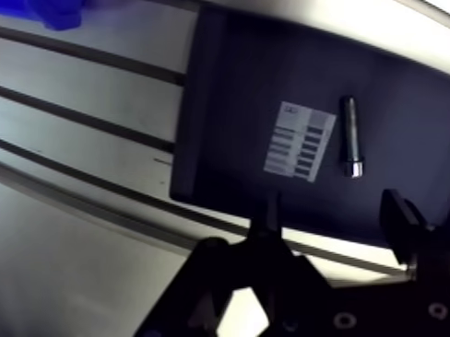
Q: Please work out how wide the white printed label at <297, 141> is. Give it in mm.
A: 36 mm
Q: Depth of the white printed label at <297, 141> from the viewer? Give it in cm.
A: 23.0 cm
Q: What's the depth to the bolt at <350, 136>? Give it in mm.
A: 217 mm
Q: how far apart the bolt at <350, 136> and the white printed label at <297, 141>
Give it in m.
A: 0.035 m
